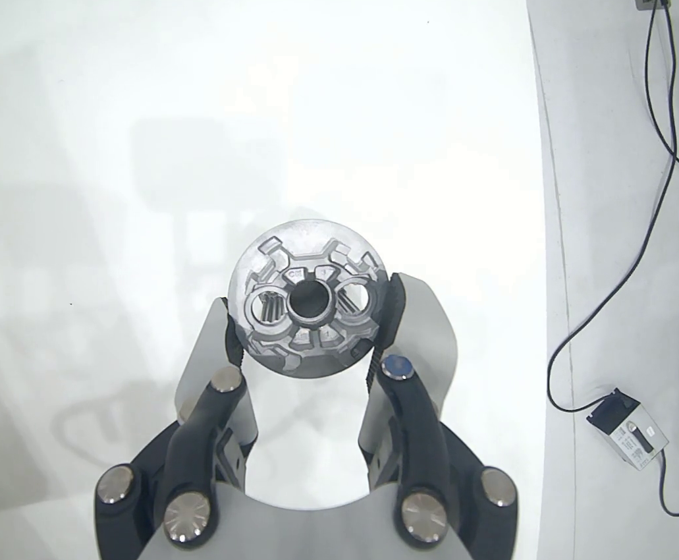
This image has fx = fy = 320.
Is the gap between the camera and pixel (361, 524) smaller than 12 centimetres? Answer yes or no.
Yes.
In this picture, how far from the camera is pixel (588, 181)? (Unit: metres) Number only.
0.795
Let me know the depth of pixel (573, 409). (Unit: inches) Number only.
34.2
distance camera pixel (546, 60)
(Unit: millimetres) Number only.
747
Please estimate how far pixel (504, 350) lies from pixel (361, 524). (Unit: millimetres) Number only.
164
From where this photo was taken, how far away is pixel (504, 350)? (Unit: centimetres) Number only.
19.2
